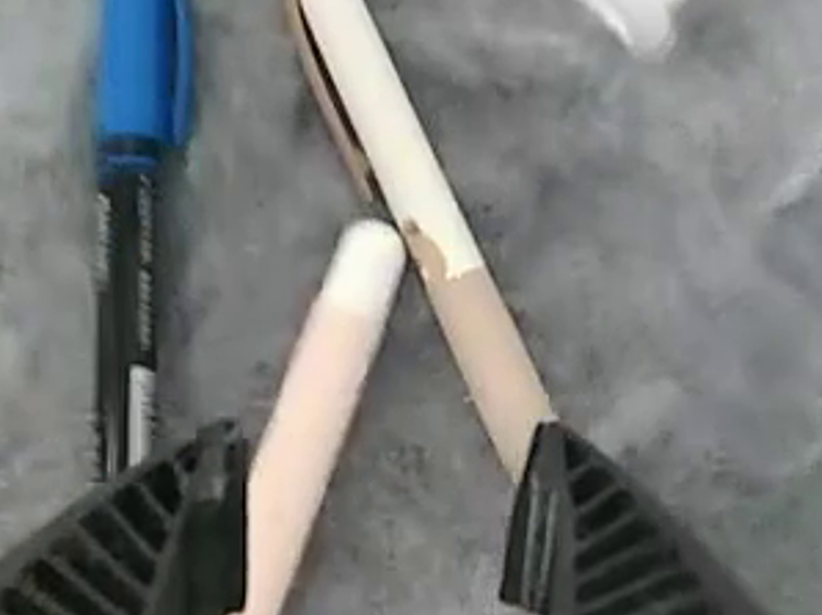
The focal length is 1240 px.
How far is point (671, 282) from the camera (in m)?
0.209
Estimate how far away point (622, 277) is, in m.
0.210
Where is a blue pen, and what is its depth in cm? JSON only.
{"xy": [142, 67], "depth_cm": 22.1}
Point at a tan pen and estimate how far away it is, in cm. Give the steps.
Location: (348, 67)
Edges: (374, 197), (439, 167)
Size in the image = sqrt((439 - 374)^2 + (197 - 167)^2) = 72 px
Real size: about 1.2 cm
Distance = focal length * real size / size in the image = 1240 * 1.2 / 72 = 20.7 cm
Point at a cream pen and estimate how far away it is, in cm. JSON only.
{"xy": [343, 329], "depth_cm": 20.8}
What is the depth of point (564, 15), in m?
0.222
